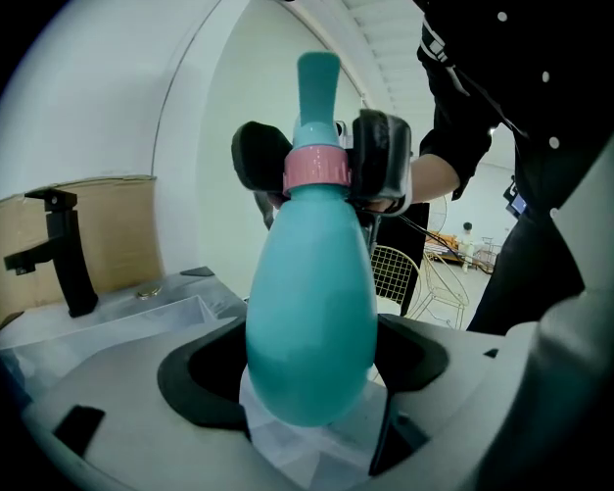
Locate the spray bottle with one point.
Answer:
[309, 317]

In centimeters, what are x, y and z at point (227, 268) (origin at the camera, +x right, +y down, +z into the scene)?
(-33.1, 9.5, 57.2)

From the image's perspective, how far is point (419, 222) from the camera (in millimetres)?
782

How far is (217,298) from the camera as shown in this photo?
8.16 inches

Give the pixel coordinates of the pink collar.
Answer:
(315,171)

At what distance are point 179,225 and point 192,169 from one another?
0.130 m

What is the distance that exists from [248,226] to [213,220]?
0.149 meters

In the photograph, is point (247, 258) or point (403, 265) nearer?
point (247, 258)

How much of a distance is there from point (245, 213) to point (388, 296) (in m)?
0.990

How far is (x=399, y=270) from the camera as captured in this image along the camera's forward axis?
2.789ft

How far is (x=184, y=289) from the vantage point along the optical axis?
0.209 m

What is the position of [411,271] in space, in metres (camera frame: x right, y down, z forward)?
(0.653, 0.167, 0.797)

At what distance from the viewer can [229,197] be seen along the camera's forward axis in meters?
0.527

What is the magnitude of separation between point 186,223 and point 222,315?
0.771 feet

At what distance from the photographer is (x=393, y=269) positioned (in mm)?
876

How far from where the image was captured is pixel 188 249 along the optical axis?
290mm

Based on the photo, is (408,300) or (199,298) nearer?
(199,298)

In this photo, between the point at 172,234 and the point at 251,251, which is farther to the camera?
the point at 251,251

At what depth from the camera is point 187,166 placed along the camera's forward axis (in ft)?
0.819
